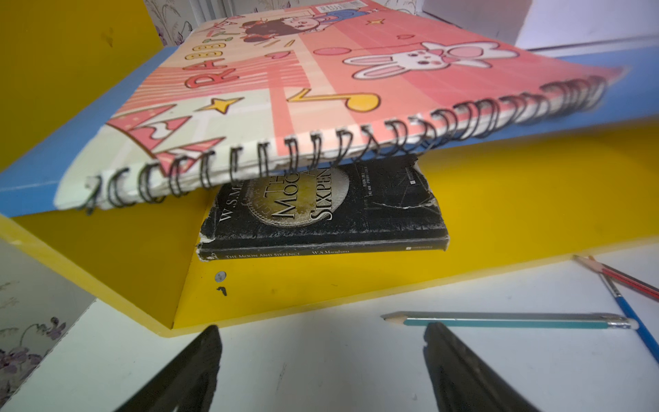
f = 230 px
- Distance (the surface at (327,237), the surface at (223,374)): 11.9 cm.
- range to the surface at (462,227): 21.8 cm.
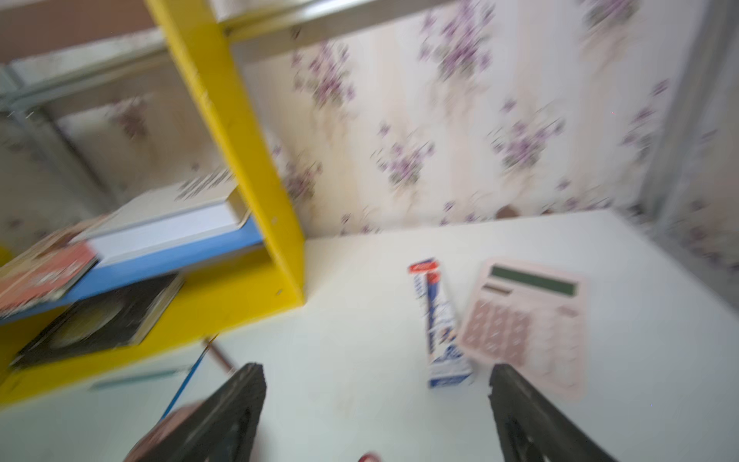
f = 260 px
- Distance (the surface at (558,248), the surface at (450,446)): 32.8 cm.
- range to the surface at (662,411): 23.4 cm.
